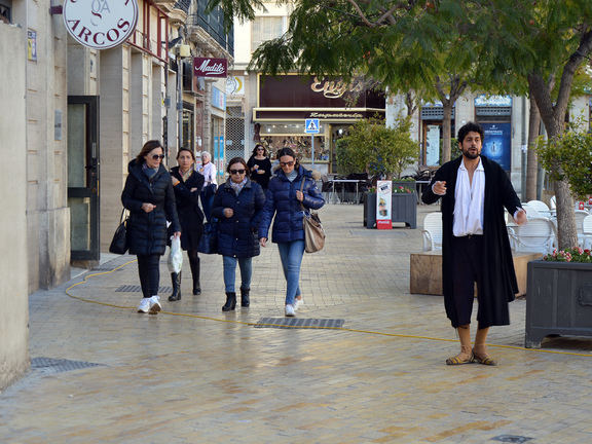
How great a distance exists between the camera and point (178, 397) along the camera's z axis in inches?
271

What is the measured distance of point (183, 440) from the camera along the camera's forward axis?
577cm

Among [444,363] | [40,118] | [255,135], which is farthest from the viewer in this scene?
[255,135]

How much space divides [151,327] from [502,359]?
3416mm

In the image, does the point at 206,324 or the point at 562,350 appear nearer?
the point at 562,350

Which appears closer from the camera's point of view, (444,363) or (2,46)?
(2,46)

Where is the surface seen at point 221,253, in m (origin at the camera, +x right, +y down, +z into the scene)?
(-0.81, 0.34, 11.33)

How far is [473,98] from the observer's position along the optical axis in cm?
4977

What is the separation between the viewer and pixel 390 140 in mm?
27769

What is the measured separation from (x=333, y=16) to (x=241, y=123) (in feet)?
140

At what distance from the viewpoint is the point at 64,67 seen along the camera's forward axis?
1386 centimetres

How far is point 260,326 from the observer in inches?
398

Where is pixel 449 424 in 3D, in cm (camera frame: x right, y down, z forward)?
(90, 119, 612)

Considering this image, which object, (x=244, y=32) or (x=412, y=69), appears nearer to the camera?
(x=412, y=69)

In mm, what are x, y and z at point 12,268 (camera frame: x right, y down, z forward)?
(-1925, 318, 7115)

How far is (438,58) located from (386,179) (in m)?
13.1

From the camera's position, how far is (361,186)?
126ft

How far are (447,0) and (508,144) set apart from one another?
3935cm

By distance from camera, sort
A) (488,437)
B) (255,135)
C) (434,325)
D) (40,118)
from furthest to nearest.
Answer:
1. (255,135)
2. (40,118)
3. (434,325)
4. (488,437)

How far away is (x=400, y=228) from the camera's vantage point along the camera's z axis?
25.2 metres

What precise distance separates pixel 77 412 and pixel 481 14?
735 centimetres

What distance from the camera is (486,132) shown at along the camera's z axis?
50861 mm

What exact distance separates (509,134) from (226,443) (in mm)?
46388
